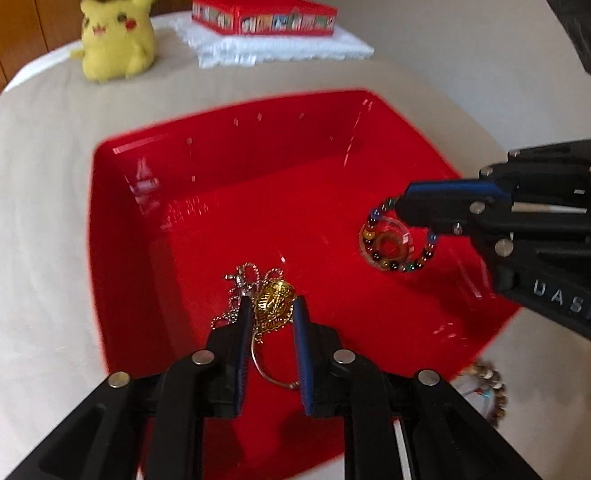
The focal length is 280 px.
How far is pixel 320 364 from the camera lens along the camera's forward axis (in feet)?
0.263

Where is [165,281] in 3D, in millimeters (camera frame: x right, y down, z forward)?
(-91, 30, 178)

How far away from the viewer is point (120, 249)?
154 mm

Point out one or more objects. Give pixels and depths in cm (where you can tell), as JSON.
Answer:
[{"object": "red tin box", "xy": [264, 12], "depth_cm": 35.5}, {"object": "silver key ring", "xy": [268, 366]}, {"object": "yellow plush toy", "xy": [116, 40], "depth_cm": 24.9}, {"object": "silver chain", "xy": [237, 287]}, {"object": "red tray", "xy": [100, 250], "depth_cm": 12.4}, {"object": "gold pendant", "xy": [275, 303], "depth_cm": 12.4}]

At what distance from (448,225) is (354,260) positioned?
10.4 centimetres

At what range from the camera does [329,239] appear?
216 millimetres

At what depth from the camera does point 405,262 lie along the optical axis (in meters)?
0.205

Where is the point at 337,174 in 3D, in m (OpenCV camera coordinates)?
(0.040, -0.062, 0.256)

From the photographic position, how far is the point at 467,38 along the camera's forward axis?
67.3 cm

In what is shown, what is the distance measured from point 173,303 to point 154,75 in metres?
0.361

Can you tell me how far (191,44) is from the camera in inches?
15.32

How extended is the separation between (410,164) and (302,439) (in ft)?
0.741

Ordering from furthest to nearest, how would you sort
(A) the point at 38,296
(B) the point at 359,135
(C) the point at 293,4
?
(C) the point at 293,4, (B) the point at 359,135, (A) the point at 38,296

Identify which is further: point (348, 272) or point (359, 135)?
point (359, 135)

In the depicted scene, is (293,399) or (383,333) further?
(383,333)

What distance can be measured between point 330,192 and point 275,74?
23.7 centimetres

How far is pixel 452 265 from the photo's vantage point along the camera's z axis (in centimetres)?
21.1

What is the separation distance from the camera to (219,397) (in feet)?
0.217
